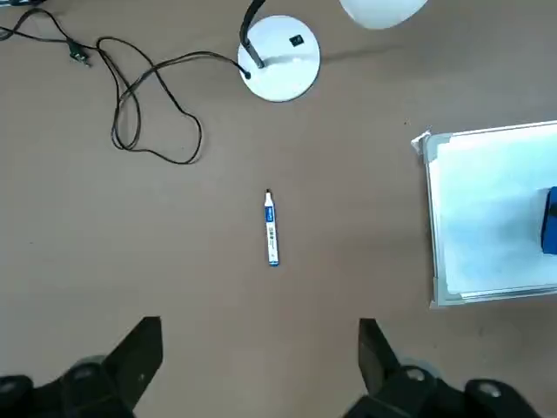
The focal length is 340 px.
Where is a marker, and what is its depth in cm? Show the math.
Position in the image: (270, 205)
Endpoints: (268, 189), (274, 265)
Span in the image = √((274 − 268)² + (265 − 189)²) = 76 px
Real span ≈ 13.5 cm
Depth = focal length × real span ÷ span in the image = 340 × 13.5 ÷ 76 = 60.4 cm
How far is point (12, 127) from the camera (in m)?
0.617
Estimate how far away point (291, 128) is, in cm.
58.8
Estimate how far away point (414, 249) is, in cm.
59.3
